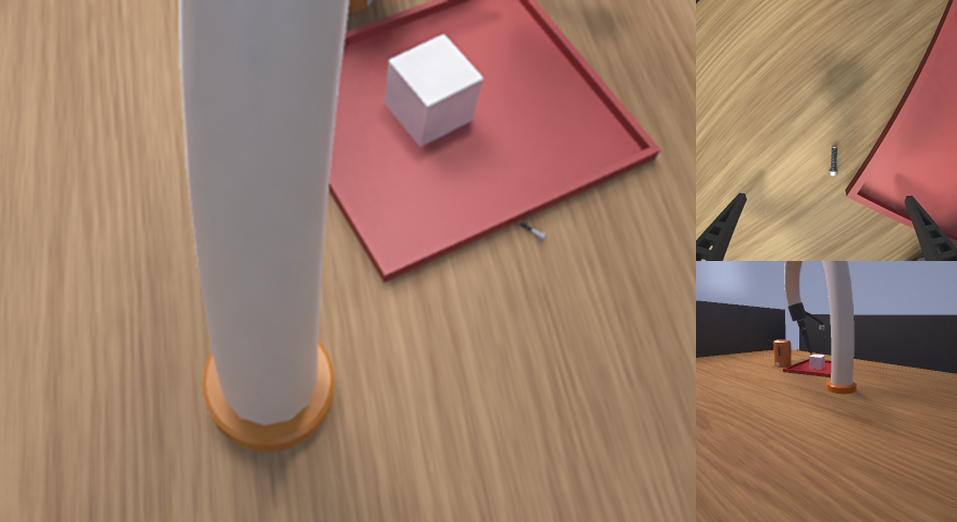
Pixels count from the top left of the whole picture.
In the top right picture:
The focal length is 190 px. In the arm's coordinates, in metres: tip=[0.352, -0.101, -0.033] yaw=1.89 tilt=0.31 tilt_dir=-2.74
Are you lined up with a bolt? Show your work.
Bolt: pixel (834, 161)
Where the gripper would land: (827, 179)
Error right in the picture ≈ 0.006 m
Error up in the picture ≈ 0.017 m
Picture right, in the arm's axes = (cos(yaw), sin(yaw)) = (cos(1.89), sin(1.89)) = (-0.314, 0.949)
Picture up, in the arm's axes = (-sin(yaw), cos(yaw)) = (-0.949, -0.314)
Move = error right · picture right + error up · picture up = 0.006 · (-0.314, 0.949) + 0.017 · (-0.949, -0.314) = (-0.018, 0.000) m
New position = tip + move = (0.352, -0.101) + (-0.018, 0.000) = (0.334, -0.101) m
Length of the move = √((-0.018)² + 0.000²) = 0.018 m
Lined up (within 0.02 m)? 0.018 < 0.02, so yes
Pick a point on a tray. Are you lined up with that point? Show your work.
Tray: pixel (956, 133)
Where the gripper would land: (827, 179)
Error right in the picture ≈ 0.120 m
Error up in the picture ≈ 0.041 m
Picture right, in the arm's axes = (cos(yaw), sin(yaw)) = (cos(1.89), sin(1.89)) = (-0.314, 0.949)
Picture up, in the arm's axes = (-sin(yaw), cos(yaw)) = (-0.949, -0.314)
Move = error right · picture right + error up · picture up = 0.120 · (-0.314, 0.949) + 0.041 · (-0.949, -0.314) = (-0.077, 0.101) m
New position = tip + move = (0.352, -0.101) + (-0.077, 0.101) = (0.275, 0.000) m
Length of the move = √((-0.077)² + 0.101²) = 0.127 m
Lined up (within 0.02 m)? 0.127 ≥ 0.02, so no
